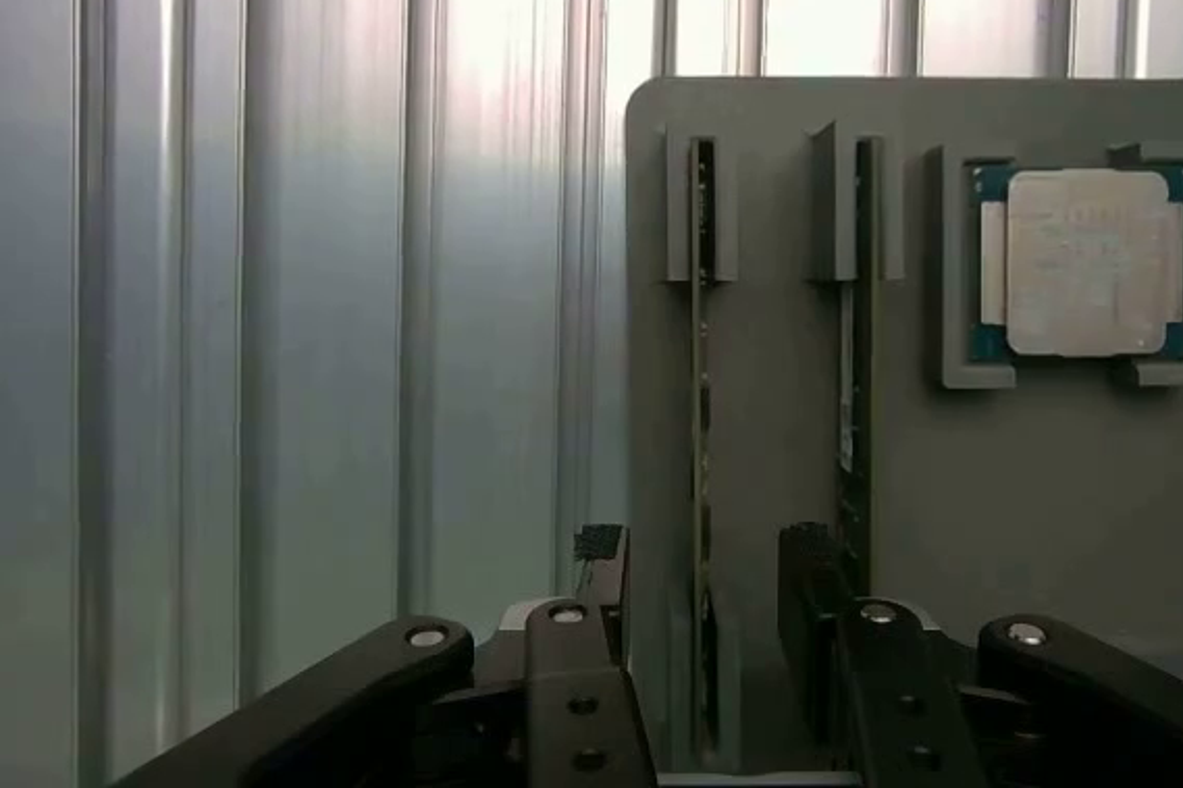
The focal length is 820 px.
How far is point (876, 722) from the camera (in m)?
0.083
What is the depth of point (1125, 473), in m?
0.203
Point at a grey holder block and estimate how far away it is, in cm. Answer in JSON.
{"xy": [959, 238], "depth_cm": 19.0}
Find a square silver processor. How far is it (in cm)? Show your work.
Position in the image: (1092, 231)
Opposite edges: (1091, 357), (1096, 170)
Apparent size = sqrt((1096 - 1091)^2 + (357 - 170)^2) = 187 px
Real size ≈ 4.3 cm
Depth = focal length * real size / apparent size = 820 * 4.3 / 187 = 18.9 cm
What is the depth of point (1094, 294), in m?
0.188
